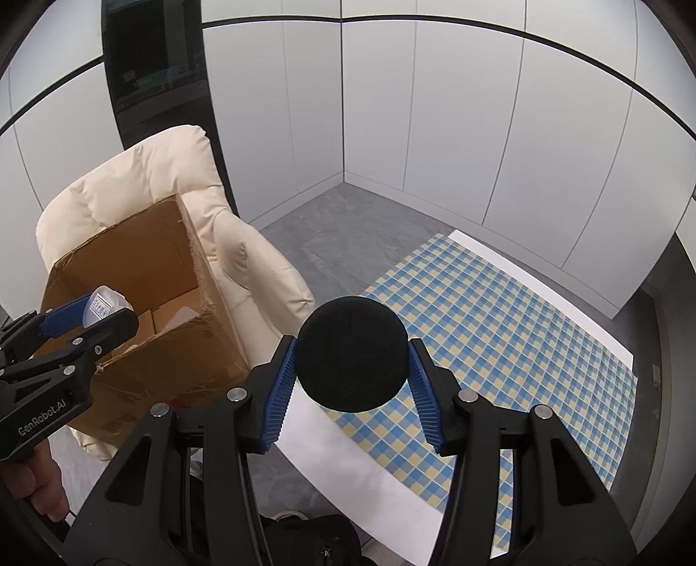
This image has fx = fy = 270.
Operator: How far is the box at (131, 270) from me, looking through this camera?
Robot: 14.8 inches
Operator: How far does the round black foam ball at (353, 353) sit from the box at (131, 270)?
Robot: 19.1 inches
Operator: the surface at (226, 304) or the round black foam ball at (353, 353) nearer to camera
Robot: the round black foam ball at (353, 353)
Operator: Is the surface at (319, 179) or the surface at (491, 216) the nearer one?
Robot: the surface at (491, 216)
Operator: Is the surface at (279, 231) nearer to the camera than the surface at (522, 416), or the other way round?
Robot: the surface at (522, 416)
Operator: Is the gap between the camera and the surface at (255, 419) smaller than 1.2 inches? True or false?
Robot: false
